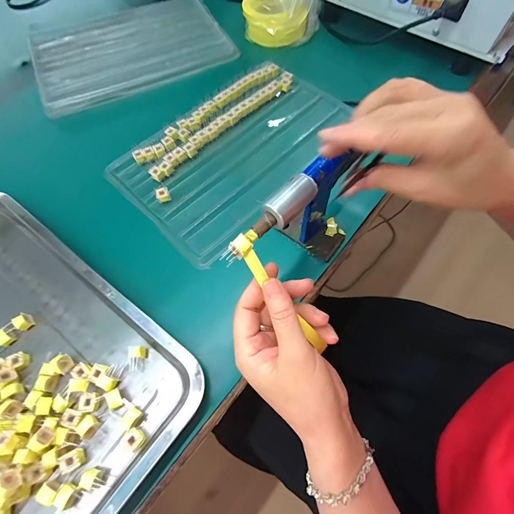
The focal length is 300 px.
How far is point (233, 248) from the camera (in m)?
0.219
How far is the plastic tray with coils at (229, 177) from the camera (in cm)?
42.9
